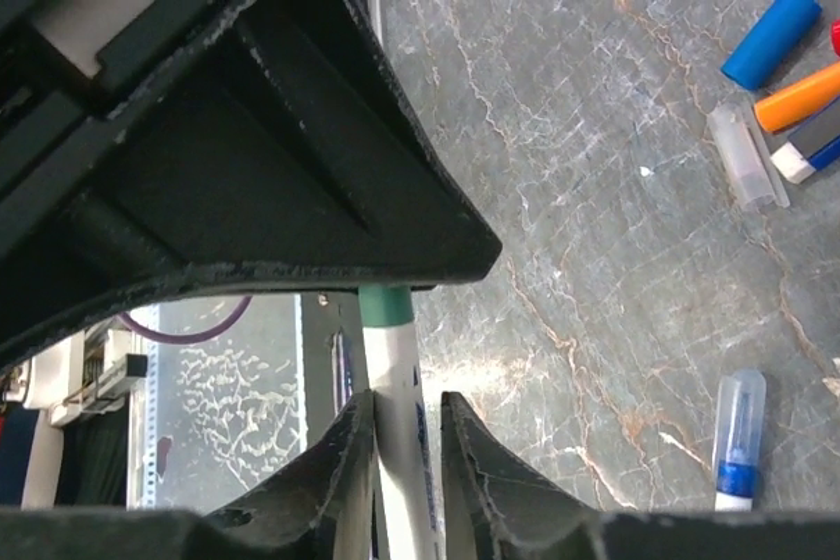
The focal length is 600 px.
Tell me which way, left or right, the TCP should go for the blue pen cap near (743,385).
right
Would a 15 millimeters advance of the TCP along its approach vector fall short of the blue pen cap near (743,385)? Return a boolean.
true
